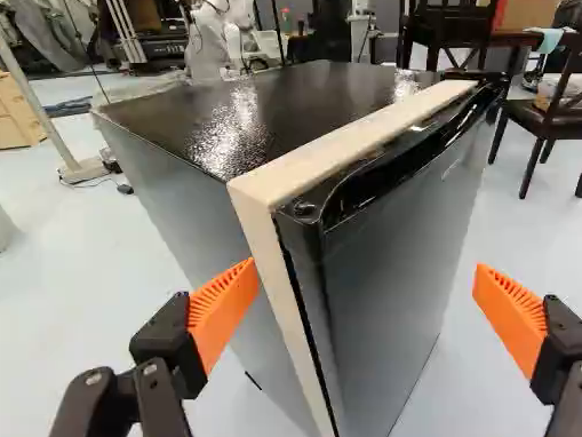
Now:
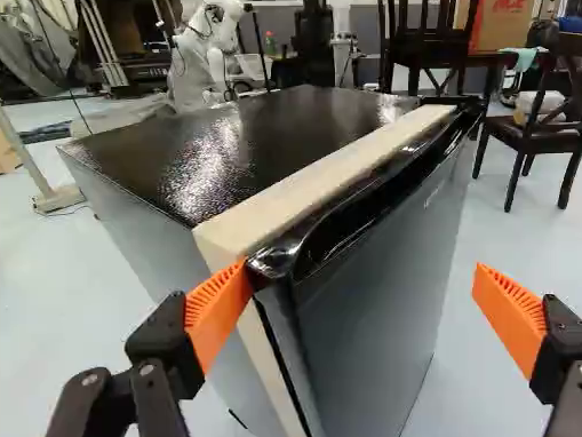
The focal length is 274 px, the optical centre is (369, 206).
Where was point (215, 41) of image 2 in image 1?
[232, 17]
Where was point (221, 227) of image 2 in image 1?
[253, 181]
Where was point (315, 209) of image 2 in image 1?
[339, 169]
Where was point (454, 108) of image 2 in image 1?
[475, 83]
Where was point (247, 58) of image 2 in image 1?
[264, 35]
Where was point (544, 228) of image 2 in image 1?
[558, 217]
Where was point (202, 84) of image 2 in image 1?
[219, 61]
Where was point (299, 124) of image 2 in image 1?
[319, 95]
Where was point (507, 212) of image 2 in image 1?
[521, 199]
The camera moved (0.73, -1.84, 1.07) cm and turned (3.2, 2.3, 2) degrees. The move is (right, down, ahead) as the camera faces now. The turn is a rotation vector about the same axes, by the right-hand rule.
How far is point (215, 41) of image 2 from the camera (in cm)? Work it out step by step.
In image 1: (232, 17)
Lens distortion: small
Corrected for the turn = (232, 17) rotated by (-3.2, -2.3, -2) degrees = (217, 40)
Parallax in x = 217 - 215 = 2 px, too small to triangulate
Depth by eye ~ 200.3 cm
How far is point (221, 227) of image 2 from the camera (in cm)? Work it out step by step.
In image 1: (253, 181)
Lens distortion: small
Corrected for the turn = (253, 181) rotated by (-3.2, -2.3, -2) degrees = (240, 200)
Parallax in y = 200 - 227 = -27 px
Pixels from centre = 200 - 206 = -6 px
Depth = (focal length * move down - pixels from centre * move ahead) / parallax = (274 * (-1.84) - (-6) * 1.07) / (-27) = (-504.16 - (-6.42)) / (-27) = -497.74 / (-27) = 18.4 cm
